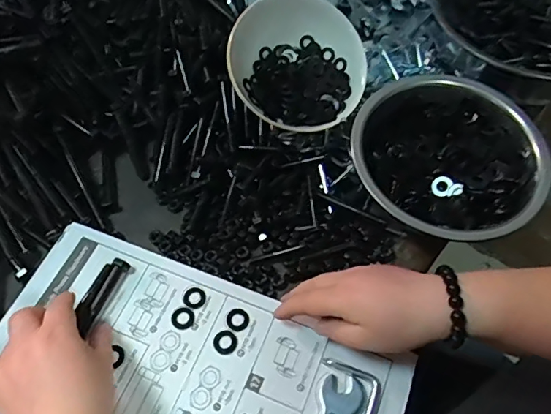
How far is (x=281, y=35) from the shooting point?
0.50 metres

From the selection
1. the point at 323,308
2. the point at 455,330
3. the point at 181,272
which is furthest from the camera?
the point at 181,272

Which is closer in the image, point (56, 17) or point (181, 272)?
point (181, 272)

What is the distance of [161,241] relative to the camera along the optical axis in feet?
1.53

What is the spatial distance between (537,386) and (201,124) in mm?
365

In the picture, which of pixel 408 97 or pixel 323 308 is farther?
pixel 408 97

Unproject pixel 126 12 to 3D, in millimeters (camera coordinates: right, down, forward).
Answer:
(-153, -200, 502)

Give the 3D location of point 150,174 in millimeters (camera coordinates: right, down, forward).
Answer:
(-130, -34, 511)

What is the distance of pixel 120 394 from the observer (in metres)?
0.39

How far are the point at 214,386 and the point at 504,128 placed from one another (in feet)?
1.20

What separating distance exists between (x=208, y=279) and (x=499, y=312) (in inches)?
9.29

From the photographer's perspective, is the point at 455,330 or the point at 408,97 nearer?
the point at 455,330

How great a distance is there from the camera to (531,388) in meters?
0.27

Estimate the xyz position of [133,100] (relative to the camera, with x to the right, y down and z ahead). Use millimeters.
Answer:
(-151, -113, 521)

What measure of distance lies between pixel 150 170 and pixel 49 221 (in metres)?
0.11

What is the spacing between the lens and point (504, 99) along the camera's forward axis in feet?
1.56

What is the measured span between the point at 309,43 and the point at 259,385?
1.101ft

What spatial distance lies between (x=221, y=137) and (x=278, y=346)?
0.21 meters

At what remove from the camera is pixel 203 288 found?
43.3 centimetres

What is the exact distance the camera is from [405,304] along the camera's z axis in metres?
0.34

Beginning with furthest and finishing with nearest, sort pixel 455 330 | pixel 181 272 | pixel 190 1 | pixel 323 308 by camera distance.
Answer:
pixel 190 1 > pixel 181 272 > pixel 323 308 > pixel 455 330

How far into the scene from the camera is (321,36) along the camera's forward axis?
498 millimetres

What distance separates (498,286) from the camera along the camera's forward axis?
1.124 ft
